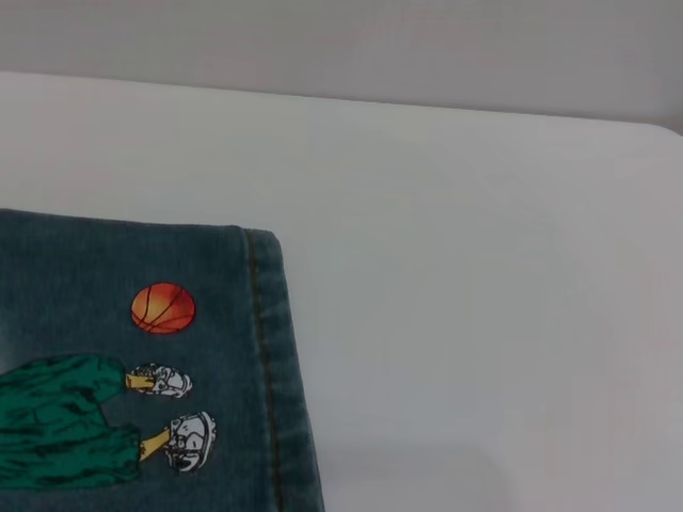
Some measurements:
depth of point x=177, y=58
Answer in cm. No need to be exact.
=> Roughly 39 centimeters
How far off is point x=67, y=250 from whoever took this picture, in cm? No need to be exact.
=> Roughly 31 centimeters
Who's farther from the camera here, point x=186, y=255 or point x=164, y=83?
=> Point x=164, y=83
